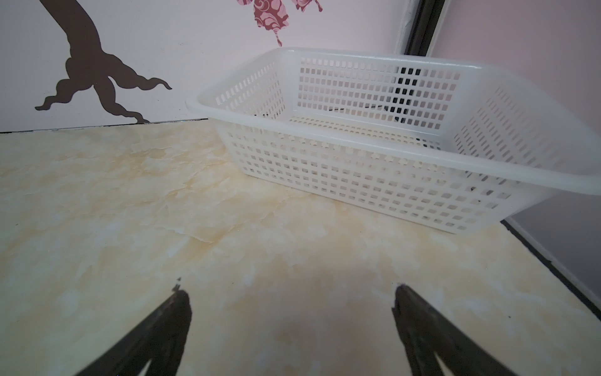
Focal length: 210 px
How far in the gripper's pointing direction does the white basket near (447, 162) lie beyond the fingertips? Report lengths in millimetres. It's 84 mm.
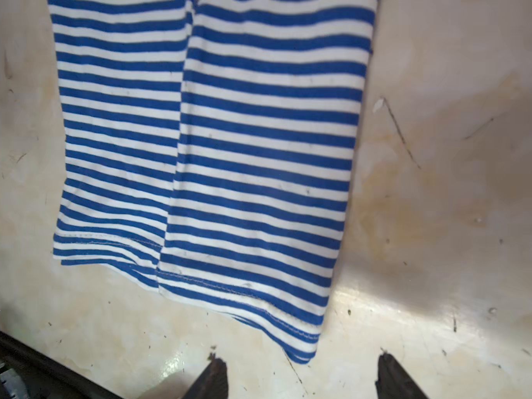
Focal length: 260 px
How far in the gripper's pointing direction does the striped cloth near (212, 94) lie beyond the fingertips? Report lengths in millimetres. It's 89 mm.
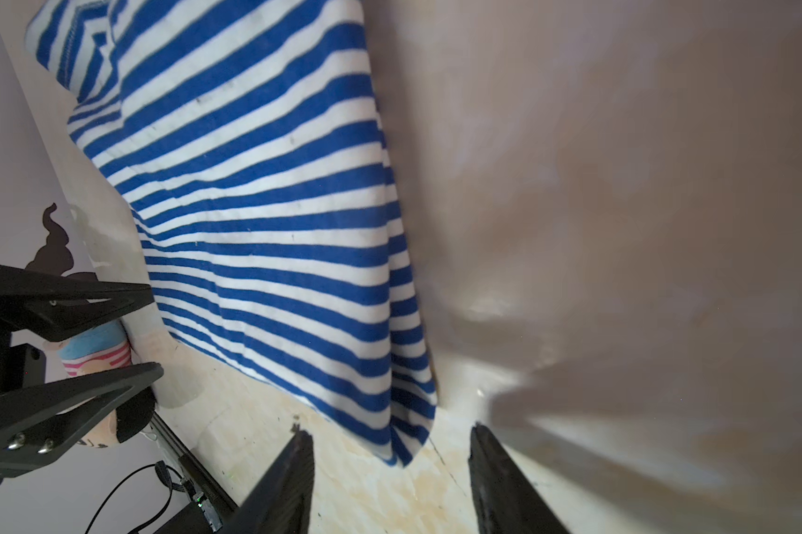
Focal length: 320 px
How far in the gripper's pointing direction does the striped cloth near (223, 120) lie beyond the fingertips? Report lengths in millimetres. It's 41 mm.
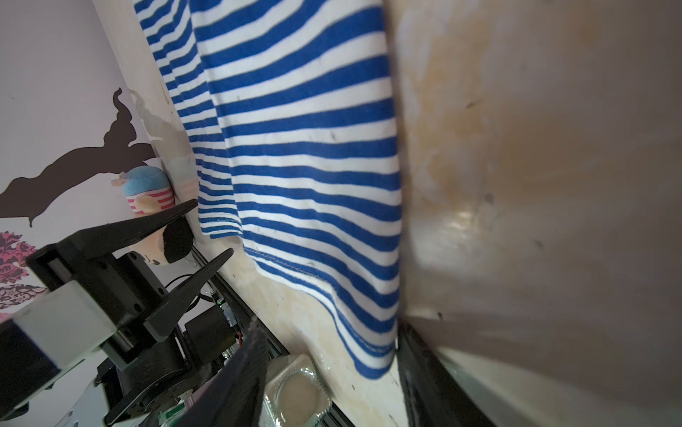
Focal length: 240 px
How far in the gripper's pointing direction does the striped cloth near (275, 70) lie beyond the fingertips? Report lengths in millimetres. It's 31 mm.
